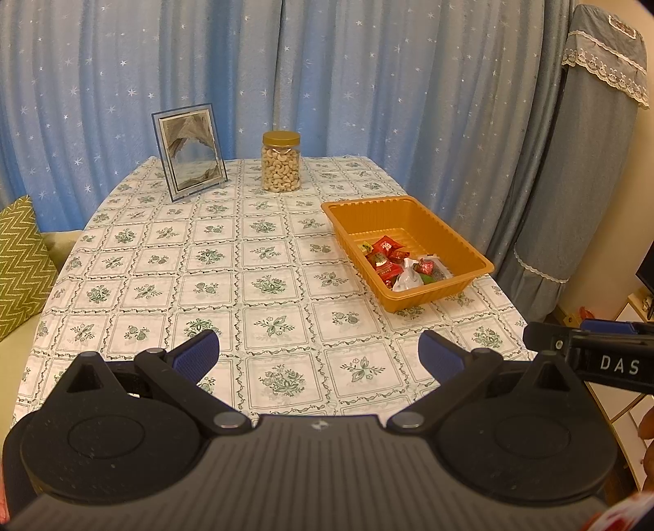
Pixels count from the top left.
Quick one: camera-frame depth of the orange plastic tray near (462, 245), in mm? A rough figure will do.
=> 494 millimeters.
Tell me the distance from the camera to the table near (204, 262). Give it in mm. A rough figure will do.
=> 511 millimeters.
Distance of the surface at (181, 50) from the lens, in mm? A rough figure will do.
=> 717 millimeters.
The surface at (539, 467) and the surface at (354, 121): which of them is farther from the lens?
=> The surface at (354, 121).
